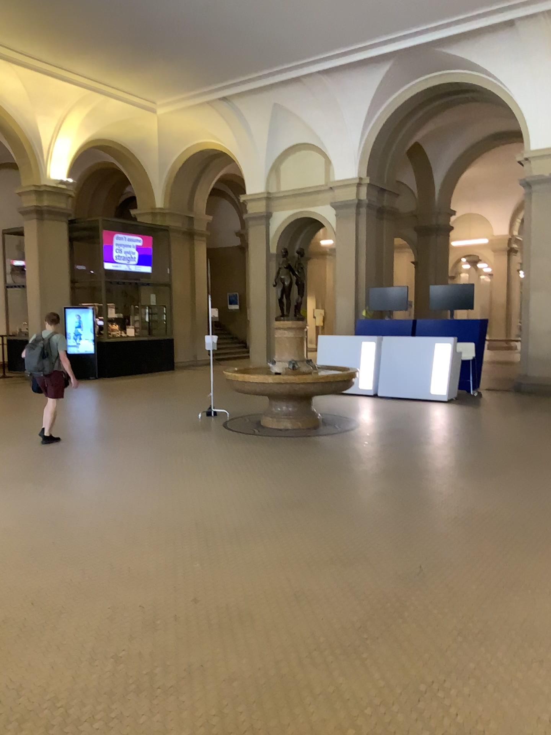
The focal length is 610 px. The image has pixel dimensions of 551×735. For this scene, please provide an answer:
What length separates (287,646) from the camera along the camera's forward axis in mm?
2896

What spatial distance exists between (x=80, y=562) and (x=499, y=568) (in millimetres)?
2600

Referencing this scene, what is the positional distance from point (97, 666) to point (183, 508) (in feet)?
6.90

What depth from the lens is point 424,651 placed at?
2.84 m

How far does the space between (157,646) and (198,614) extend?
34 cm

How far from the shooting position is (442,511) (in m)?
4.70

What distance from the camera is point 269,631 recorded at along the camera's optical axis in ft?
9.94

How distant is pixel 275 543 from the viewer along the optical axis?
13.7 feet

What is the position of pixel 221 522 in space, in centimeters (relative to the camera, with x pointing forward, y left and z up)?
(454, 40, -122)

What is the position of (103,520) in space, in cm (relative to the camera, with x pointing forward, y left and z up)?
(459, 129, -121)

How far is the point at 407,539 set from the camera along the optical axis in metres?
4.19

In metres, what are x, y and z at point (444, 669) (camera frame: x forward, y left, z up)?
(2.70, -0.76, -1.37)

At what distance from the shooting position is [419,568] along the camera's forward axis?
3.74 metres

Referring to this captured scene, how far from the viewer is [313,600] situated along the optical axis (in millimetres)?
3357

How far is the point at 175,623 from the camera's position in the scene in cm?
312
